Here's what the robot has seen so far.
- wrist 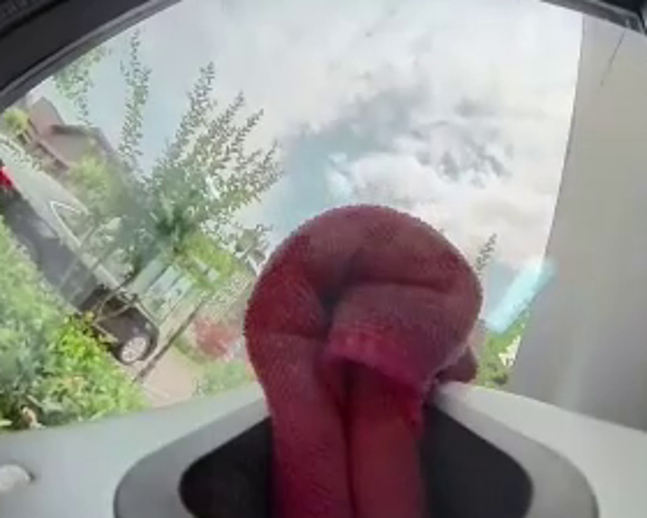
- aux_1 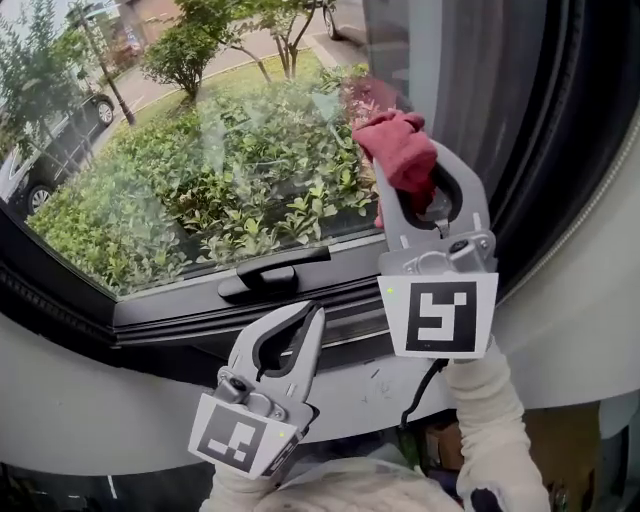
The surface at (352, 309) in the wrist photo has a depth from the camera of 8 centimetres.
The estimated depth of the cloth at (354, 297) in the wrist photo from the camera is 8 centimetres.
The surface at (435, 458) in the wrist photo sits 8 centimetres from the camera.
